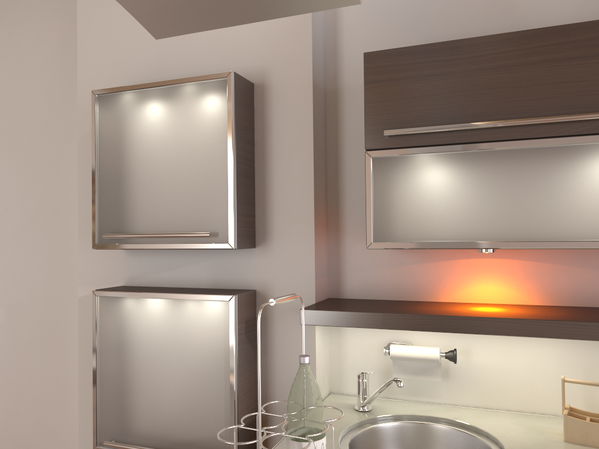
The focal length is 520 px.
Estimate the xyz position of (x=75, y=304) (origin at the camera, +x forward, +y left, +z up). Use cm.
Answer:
(236, 102, -37)

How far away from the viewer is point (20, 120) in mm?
2502

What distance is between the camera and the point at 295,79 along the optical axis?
6.00ft

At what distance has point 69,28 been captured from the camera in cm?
240

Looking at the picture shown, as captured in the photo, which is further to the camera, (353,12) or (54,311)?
(54,311)

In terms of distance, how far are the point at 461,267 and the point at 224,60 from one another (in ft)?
3.73

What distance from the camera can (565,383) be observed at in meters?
1.64

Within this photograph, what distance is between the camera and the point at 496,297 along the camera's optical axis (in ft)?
5.65

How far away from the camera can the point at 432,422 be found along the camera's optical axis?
1.65m

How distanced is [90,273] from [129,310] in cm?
38

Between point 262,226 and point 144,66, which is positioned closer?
point 262,226

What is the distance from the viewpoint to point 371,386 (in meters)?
1.87

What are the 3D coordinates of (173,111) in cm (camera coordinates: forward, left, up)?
(182, 44, 40)

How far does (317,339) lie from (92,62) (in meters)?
1.46

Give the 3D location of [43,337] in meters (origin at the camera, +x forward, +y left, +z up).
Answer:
(2.43, 1.20, -0.53)

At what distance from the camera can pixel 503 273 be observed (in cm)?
172

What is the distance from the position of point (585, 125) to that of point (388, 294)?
83 cm

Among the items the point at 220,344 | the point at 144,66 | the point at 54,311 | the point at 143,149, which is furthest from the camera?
the point at 54,311

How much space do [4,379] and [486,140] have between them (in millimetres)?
2436

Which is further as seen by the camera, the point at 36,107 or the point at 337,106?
the point at 36,107

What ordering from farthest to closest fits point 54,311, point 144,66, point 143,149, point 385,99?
1. point 54,311
2. point 144,66
3. point 143,149
4. point 385,99

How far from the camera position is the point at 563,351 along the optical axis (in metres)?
1.65

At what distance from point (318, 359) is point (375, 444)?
34 cm
